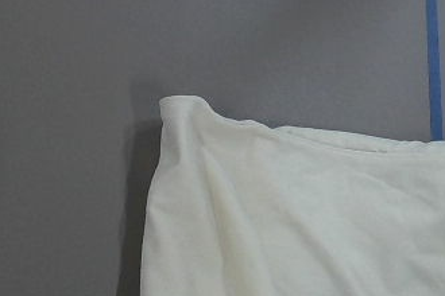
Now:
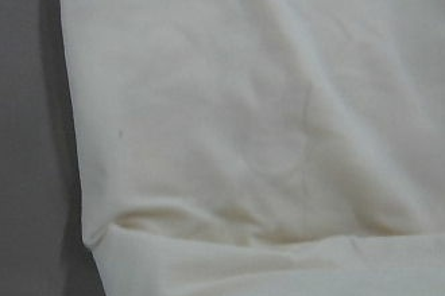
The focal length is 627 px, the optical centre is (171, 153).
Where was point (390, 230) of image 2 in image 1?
out of view
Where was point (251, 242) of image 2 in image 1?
out of view
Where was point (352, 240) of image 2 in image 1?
out of view
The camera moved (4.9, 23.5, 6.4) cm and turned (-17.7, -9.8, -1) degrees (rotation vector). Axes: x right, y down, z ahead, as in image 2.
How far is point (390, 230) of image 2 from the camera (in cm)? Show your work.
Match in image 1: out of view, so can't triangulate
Estimated depth: about 27.6 cm
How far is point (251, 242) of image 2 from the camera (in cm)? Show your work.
Match in image 1: out of view, so can't triangulate
Estimated depth: about 26.4 cm
